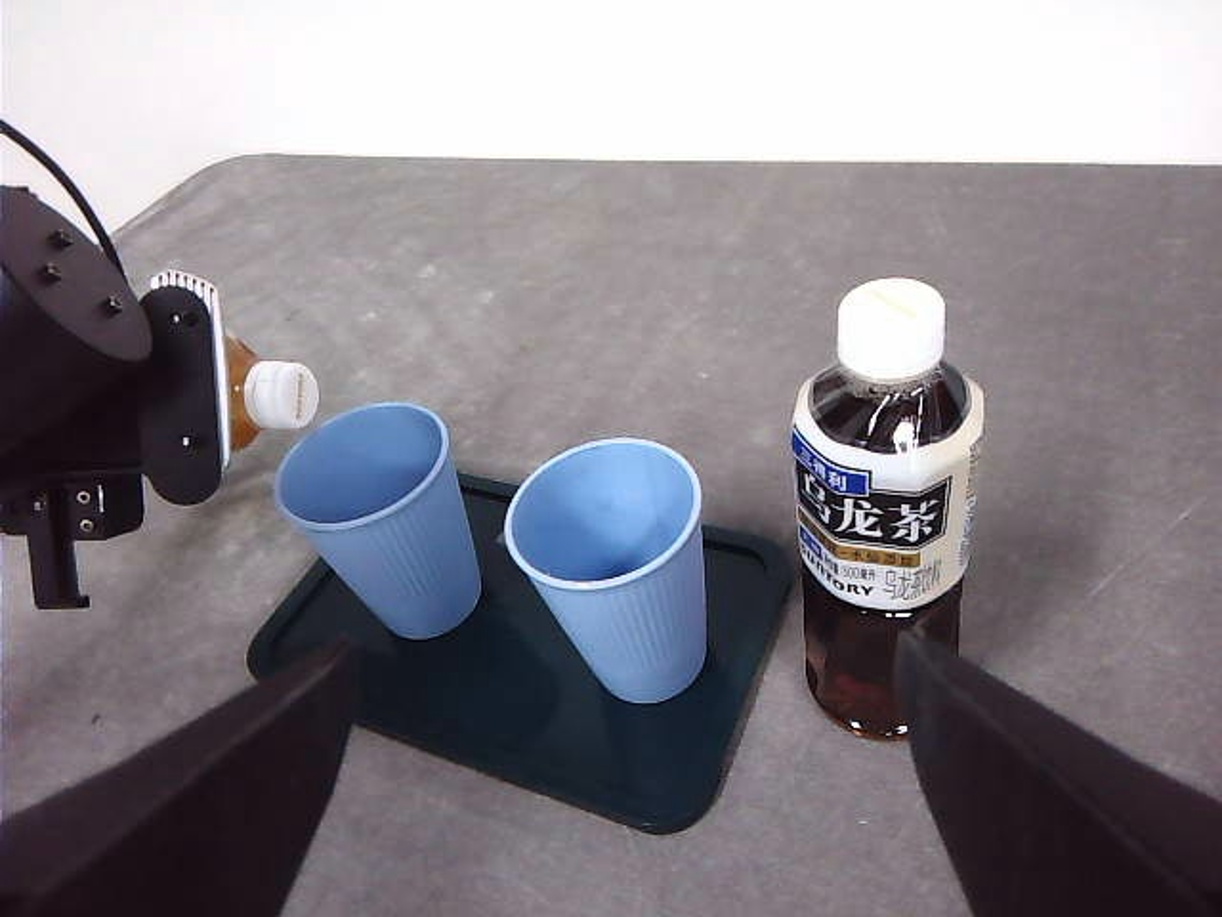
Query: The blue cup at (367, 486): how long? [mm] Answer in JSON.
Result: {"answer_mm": 118}
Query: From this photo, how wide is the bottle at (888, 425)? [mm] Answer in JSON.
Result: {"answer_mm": 57}
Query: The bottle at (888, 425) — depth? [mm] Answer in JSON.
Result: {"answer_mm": 263}
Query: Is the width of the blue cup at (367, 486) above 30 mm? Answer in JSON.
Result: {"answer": true}
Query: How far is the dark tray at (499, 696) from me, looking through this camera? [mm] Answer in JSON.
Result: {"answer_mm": 420}
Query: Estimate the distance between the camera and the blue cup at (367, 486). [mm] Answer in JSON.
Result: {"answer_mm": 443}
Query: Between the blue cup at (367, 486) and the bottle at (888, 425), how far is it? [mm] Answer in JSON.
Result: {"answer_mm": 280}
